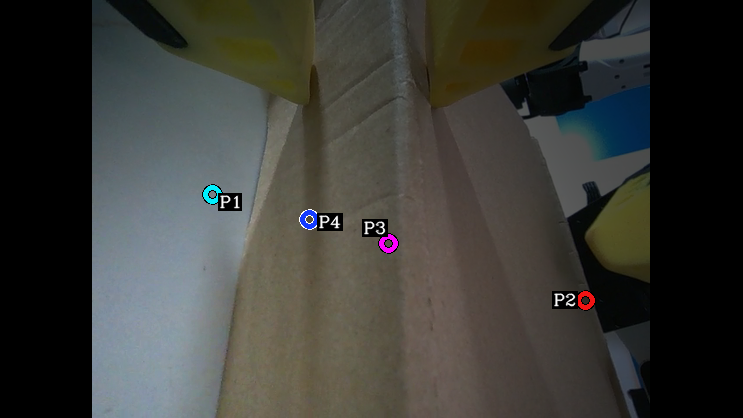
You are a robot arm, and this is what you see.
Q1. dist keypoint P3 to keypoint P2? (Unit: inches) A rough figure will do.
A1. 6 inches

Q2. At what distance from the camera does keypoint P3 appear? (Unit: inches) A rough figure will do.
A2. 2 inches

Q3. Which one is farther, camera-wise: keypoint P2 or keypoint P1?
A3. keypoint P2

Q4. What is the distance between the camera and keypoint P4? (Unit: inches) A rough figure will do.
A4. 3 inches

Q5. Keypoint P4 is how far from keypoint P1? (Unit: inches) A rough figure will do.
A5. 1 inch

